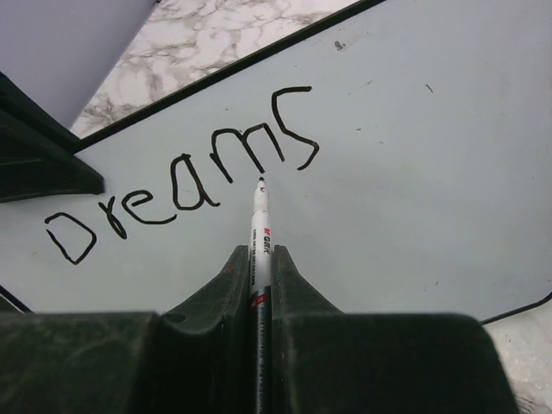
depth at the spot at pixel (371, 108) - 204 millimeters
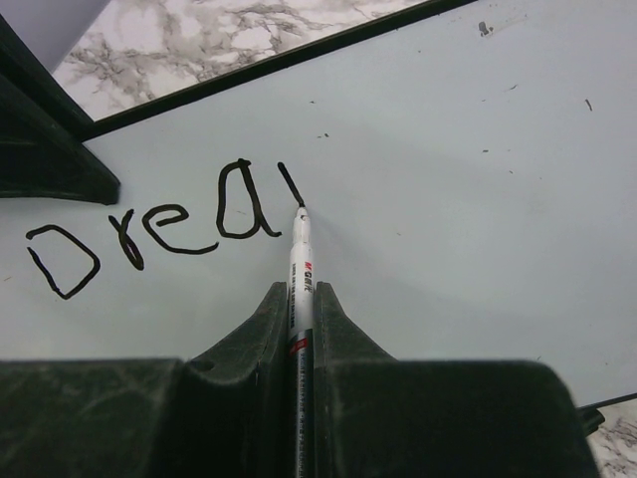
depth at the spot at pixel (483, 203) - 196 millimeters
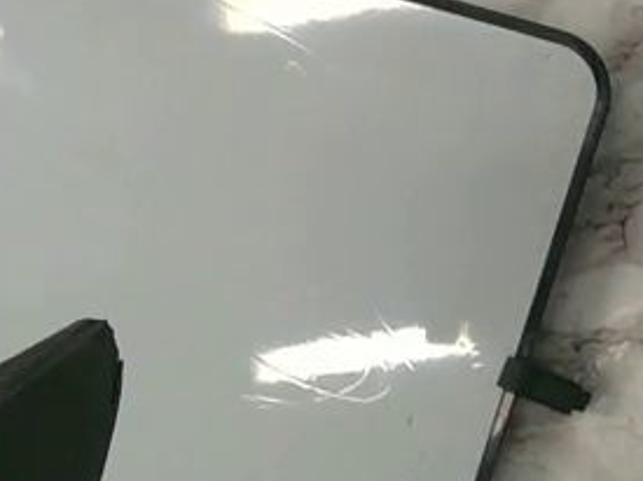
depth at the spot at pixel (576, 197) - 352 millimeters
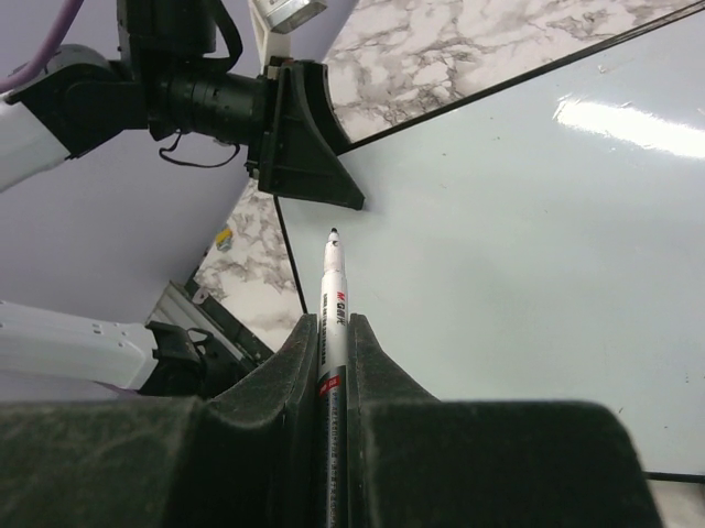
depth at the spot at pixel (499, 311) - 339 millimeters
